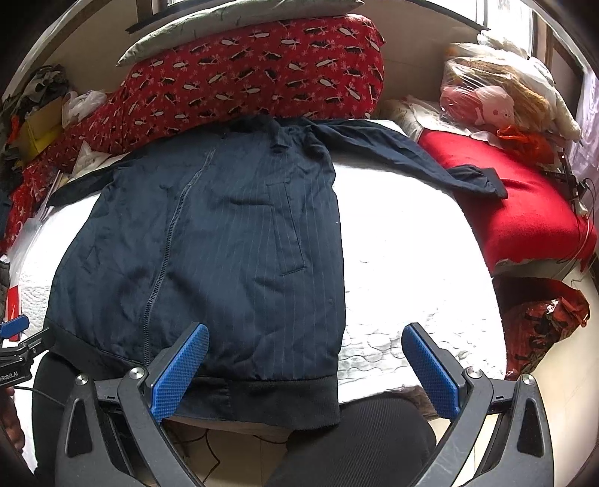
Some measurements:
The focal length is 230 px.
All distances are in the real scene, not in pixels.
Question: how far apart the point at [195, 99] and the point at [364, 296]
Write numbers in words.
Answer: Sixty-six centimetres.

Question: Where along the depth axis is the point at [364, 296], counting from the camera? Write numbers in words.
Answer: Twenty-four centimetres.

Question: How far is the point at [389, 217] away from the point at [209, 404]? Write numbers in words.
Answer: Thirty-one centimetres.

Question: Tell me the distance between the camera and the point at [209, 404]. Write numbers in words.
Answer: Seventeen centimetres.

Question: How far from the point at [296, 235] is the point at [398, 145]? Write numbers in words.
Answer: Thirty-two centimetres.

